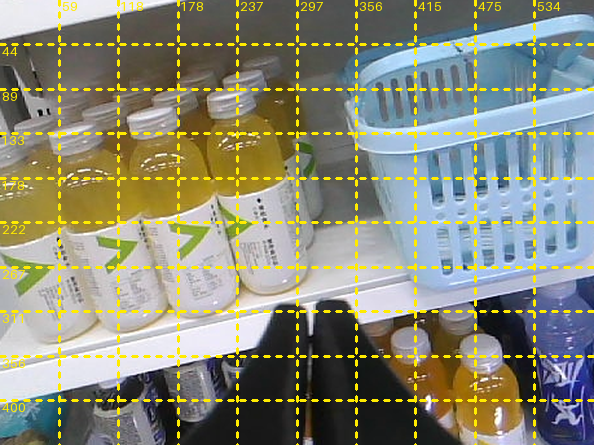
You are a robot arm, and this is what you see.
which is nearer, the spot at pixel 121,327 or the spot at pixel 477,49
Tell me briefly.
Closer: the spot at pixel 477,49

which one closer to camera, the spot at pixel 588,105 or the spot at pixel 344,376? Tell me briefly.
The spot at pixel 344,376.

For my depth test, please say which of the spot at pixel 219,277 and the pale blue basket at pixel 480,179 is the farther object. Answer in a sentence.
The spot at pixel 219,277 lies farther out.

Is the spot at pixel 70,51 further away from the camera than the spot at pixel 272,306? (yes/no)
yes

